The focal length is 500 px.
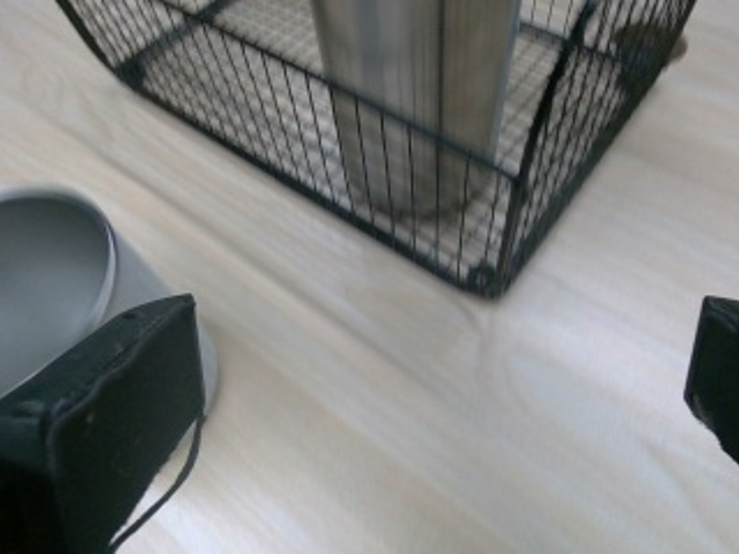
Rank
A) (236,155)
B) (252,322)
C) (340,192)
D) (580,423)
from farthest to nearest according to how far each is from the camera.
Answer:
(236,155) → (340,192) → (252,322) → (580,423)

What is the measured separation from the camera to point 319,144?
0.318 metres

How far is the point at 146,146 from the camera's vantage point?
0.338 m

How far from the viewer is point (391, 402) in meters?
0.236

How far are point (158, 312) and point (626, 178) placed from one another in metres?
0.282

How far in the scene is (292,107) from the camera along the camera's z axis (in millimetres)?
339

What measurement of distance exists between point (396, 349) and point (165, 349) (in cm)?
18.2

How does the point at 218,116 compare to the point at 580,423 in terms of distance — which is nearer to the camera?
the point at 580,423

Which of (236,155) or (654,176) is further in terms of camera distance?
(236,155)

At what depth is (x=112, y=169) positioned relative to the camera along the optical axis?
0.331 m

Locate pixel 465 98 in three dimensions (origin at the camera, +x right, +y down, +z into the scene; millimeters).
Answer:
(43, -79, 220)

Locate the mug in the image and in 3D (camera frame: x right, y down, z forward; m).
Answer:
(1,287), at (-0.147, 0.004, 0.208)

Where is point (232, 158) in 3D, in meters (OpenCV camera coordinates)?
(-0.087, -0.076, 0.324)

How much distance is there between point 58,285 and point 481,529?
20.3 centimetres

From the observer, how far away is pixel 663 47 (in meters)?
0.288

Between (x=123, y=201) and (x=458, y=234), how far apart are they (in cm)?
20.5

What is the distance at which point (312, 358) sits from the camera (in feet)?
0.825

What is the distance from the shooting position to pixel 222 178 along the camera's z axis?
316mm
